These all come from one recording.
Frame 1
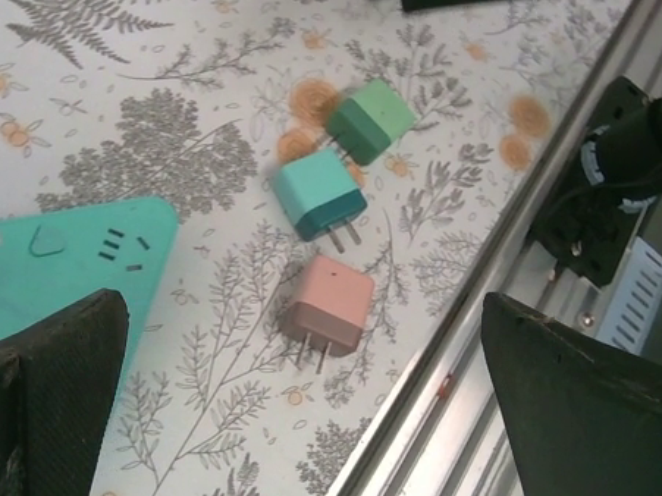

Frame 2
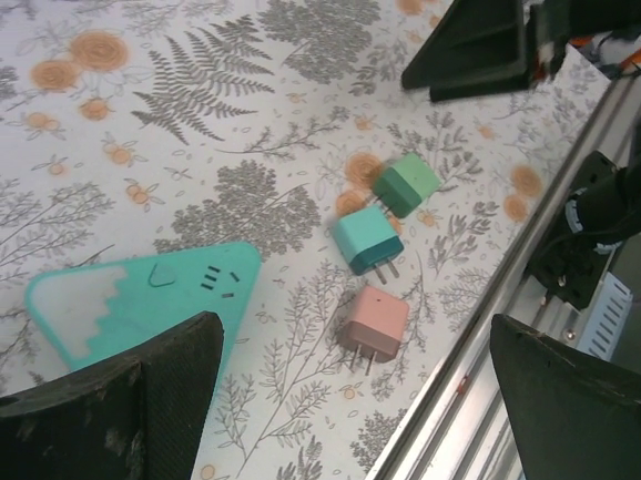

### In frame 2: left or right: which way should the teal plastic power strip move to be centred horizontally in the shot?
right

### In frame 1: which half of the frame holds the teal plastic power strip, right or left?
left

